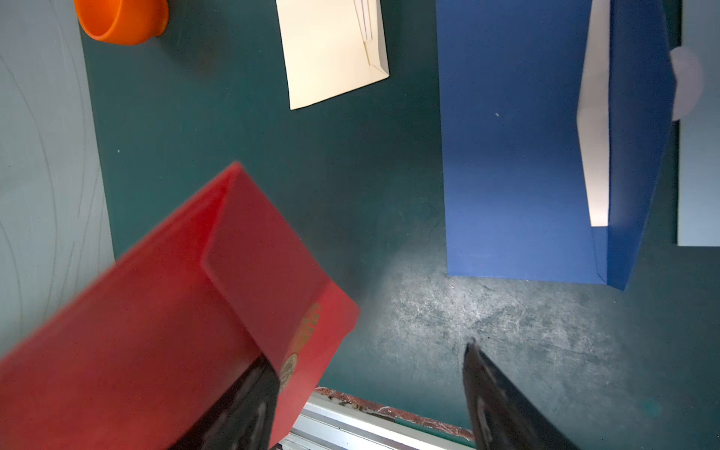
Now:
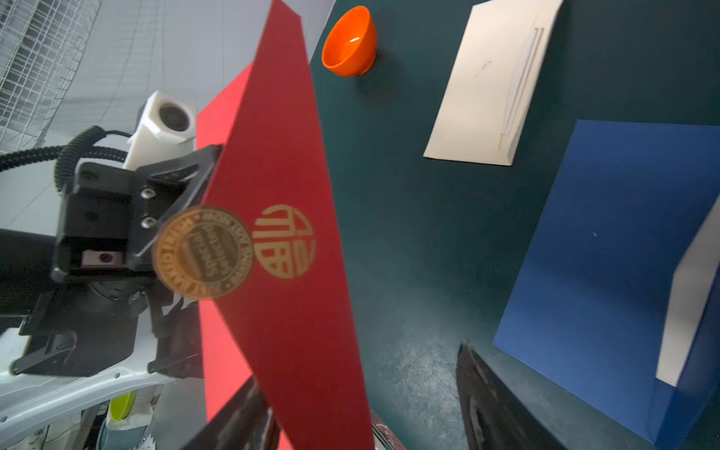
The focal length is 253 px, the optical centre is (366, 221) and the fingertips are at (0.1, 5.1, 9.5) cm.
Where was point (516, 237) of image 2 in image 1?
[426, 154]
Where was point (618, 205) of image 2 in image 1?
[506, 70]
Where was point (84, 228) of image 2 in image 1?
out of view
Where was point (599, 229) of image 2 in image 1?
[499, 107]
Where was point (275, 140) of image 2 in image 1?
out of view
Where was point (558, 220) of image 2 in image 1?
[458, 114]
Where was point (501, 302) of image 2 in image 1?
[440, 229]
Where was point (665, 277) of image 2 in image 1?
[570, 128]
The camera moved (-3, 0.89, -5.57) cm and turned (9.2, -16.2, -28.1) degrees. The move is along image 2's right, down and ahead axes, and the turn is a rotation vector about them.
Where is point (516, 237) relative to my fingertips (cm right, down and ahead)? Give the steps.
Same point in image 1: (426, 154)
Lens distortion: small, but non-square pixels can throw off triangulation
Depth ≈ 25.2 cm
Right of the camera = (x - centre x) · depth / focal length = (516 - 366) · 25.2 / 253 = 14.9 cm
Down from the camera = (y - centre y) · depth / focal length = (237 - 221) · 25.2 / 253 = 1.6 cm
From the fingertips = (right, down, depth) - fingertips = (14.9, 1.6, 25.2) - (0.1, 5.1, 9.5) = (14.8, -3.5, 15.7) cm
Between the fingers? no
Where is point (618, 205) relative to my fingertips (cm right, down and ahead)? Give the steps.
Same point in image 1: (506, 70)
Lens distortion: small, but non-square pixels can throw off triangulation
Depth ≈ 21.2 cm
Right of the camera ≈ 21.2 cm
Down from the camera ≈ -1.2 cm
From the fingertips = (right, down, depth) - fingertips = (21.2, -1.2, 21.2) - (0.1, 5.1, 9.5) = (21.1, -6.3, 11.7) cm
Between the fingers? no
